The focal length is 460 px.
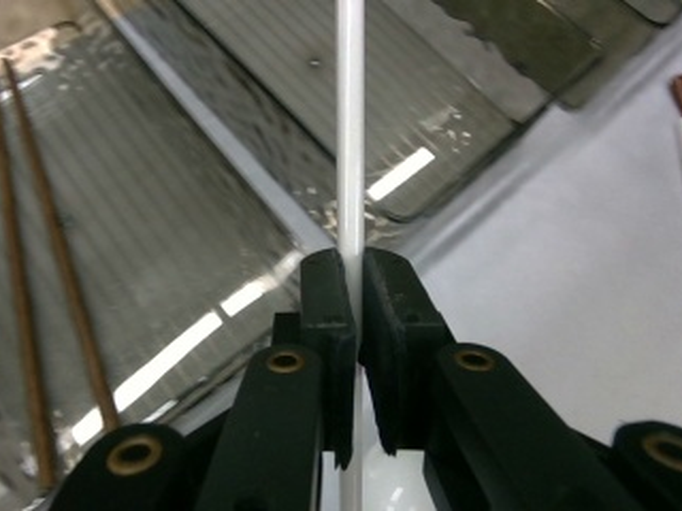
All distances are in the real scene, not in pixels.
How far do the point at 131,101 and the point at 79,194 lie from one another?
2.66 inches

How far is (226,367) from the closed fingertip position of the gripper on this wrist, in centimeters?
14.6

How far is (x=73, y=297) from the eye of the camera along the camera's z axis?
232 mm

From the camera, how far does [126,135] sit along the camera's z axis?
26.8 centimetres

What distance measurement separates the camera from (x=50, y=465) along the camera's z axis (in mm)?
205

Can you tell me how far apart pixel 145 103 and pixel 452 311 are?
0.222 m

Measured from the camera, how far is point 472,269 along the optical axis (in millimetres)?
275

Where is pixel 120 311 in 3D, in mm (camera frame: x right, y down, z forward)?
(-116, 30, 236)

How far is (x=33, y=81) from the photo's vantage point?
0.270 meters

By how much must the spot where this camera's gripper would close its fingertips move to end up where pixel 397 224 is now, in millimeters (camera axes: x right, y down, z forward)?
(29, -25, 162)

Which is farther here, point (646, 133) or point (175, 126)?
point (646, 133)

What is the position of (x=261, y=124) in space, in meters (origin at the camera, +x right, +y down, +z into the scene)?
(-0.050, -0.081, 0.282)

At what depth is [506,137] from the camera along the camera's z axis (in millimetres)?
299

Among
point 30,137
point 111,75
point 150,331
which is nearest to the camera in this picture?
point 150,331

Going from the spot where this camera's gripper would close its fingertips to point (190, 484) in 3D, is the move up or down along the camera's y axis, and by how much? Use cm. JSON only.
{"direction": "down", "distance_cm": 2.3}

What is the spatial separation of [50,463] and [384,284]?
0.206m

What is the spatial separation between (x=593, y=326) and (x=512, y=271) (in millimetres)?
55

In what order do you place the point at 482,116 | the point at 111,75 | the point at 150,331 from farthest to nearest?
the point at 482,116 → the point at 111,75 → the point at 150,331

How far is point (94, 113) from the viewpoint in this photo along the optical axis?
0.884 ft

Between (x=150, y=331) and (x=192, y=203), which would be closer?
(x=150, y=331)

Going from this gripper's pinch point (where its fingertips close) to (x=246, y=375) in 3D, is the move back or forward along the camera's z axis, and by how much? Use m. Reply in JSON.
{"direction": "back", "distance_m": 0.046}

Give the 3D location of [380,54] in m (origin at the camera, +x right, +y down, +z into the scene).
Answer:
(0.026, -0.136, 0.314)

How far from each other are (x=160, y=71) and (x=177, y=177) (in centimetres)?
7.7

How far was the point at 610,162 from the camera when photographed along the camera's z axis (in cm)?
31.3

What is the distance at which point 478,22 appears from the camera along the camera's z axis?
29.2 cm

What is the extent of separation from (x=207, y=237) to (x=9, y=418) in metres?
0.130

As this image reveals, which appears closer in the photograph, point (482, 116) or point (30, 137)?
point (30, 137)
